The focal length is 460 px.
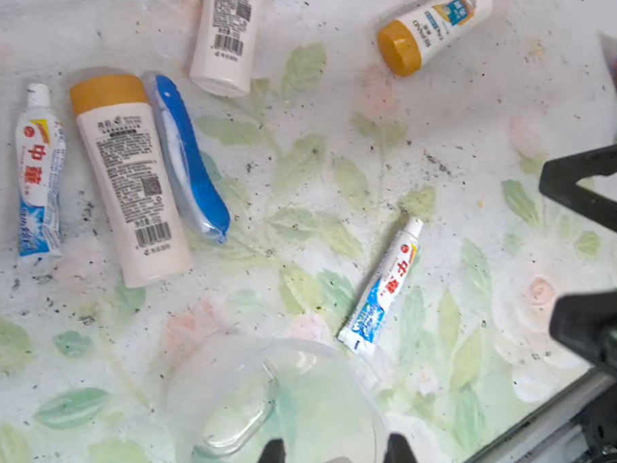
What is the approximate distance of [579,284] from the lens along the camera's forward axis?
1.379 feet

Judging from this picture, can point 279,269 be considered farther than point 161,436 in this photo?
Yes

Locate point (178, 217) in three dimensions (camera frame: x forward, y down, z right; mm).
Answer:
(288, -9, -79)

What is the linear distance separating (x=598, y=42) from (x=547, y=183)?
392 millimetres

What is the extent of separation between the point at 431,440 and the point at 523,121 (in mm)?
281

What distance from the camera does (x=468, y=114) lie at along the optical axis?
0.400 m

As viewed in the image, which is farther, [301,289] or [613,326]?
[301,289]

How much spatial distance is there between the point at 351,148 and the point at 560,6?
31.1 centimetres

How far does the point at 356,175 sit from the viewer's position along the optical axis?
1.157 feet

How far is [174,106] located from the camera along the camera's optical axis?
0.299 metres

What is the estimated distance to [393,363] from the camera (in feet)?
1.125

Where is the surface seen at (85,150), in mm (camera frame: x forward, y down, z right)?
(277, -45, -129)

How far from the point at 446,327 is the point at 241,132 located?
0.212 meters

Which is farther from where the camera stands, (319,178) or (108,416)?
(319,178)

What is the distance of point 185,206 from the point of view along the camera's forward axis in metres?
0.305

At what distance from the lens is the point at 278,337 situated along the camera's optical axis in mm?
316

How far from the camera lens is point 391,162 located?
36.5cm

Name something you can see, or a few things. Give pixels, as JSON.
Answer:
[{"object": "clear cup", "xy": [266, 399]}]
